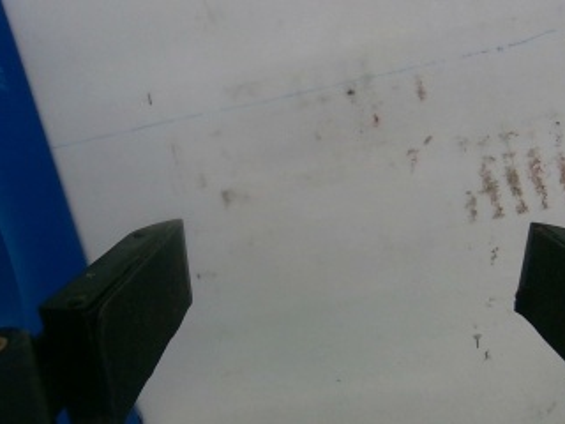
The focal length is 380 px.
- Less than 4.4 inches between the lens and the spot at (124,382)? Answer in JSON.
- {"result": true}
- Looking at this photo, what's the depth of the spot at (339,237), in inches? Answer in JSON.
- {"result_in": 7.3}
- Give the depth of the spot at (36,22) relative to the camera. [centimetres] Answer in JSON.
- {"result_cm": 18.7}
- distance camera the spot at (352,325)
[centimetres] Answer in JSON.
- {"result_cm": 19.2}
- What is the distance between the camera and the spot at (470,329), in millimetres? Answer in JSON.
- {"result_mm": 185}
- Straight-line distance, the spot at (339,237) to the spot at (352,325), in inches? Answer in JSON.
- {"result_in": 1.8}
